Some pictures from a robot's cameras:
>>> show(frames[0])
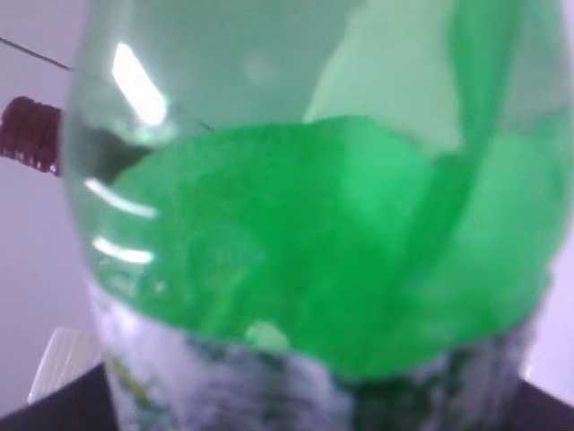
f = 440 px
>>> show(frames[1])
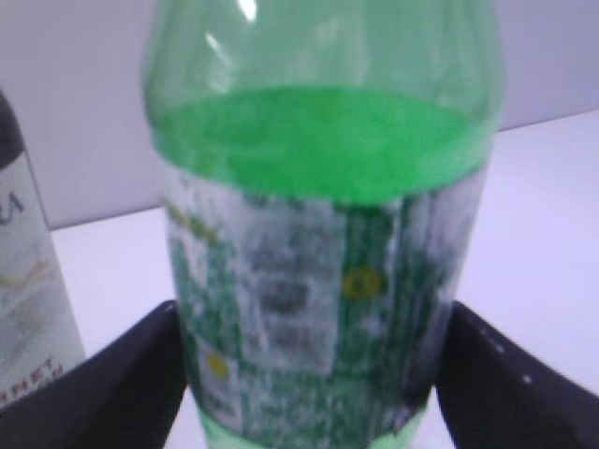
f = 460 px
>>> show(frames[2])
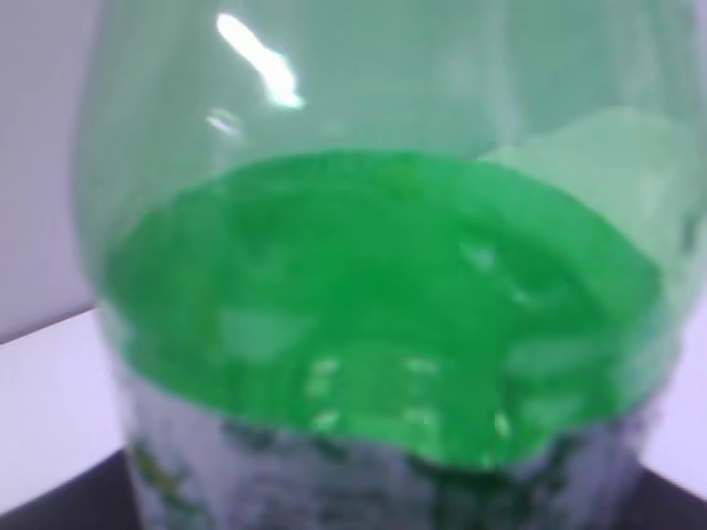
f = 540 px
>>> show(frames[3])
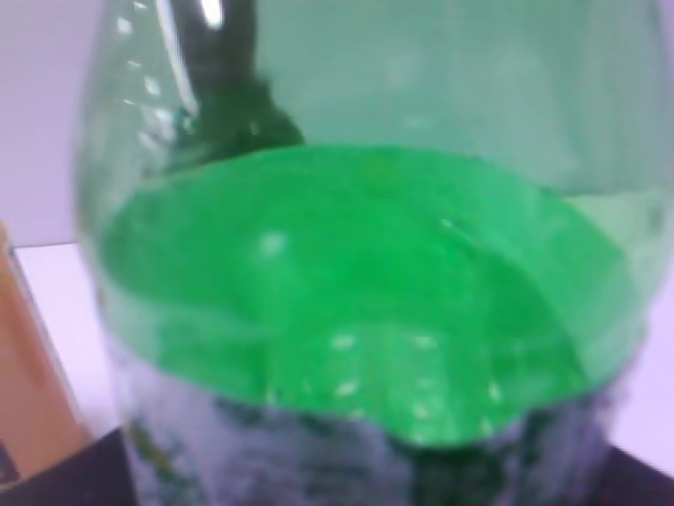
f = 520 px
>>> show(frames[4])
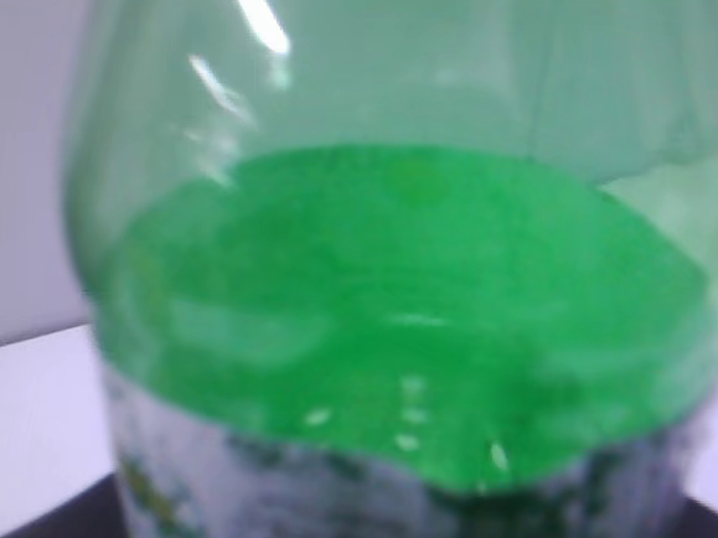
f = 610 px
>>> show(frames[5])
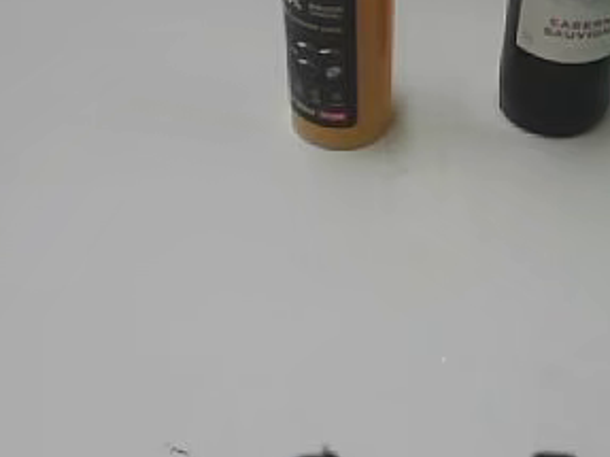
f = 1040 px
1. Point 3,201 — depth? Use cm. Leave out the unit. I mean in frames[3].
41.0
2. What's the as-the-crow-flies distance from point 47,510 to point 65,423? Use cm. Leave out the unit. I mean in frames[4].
3.8
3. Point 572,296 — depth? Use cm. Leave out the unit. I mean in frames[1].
28.6
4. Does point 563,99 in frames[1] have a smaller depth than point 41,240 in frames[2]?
No
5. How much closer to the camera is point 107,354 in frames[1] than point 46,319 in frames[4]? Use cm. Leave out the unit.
22.1
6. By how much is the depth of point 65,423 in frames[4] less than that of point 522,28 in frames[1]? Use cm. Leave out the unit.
24.9
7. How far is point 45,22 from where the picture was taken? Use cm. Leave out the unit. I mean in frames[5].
61.6
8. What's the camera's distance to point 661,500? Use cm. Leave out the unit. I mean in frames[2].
6.7
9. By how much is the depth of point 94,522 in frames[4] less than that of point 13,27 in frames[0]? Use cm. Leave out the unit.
31.4
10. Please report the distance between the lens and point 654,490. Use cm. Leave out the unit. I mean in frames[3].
6.4
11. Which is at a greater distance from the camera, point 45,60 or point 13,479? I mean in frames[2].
point 45,60
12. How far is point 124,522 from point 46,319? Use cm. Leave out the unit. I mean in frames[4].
27.3
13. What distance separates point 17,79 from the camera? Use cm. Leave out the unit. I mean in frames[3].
37.2
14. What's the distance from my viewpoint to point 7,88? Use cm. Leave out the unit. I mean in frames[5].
57.3
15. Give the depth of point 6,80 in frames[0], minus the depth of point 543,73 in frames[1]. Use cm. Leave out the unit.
-14.3
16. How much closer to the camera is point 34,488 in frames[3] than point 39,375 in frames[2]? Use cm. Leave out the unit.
16.6
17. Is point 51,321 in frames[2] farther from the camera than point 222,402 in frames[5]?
No
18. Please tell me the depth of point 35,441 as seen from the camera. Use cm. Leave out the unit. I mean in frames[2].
20.3
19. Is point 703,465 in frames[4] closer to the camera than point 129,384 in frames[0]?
No
